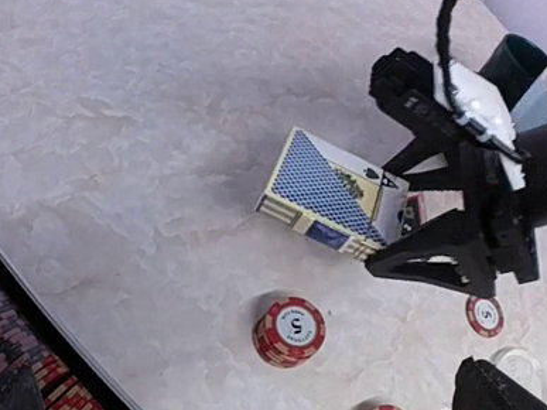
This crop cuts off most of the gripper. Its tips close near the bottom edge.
Q: gripper has to go left to reach the red-and-white chip located at [484, 313]? Yes or no?
A: no
Q: which way to nudge the arm for the yellow card box located at [332, 197], left or right
A: right
Q: How far in front of the tool tip does the red-and-white chip located at [484, 313] sit along the gripper's pointing direction, ignoring sideways offset?
A: 20.1 cm
Q: What's the remaining forward stroke to the yellow card box located at [332, 197]?
A: 19.8 cm
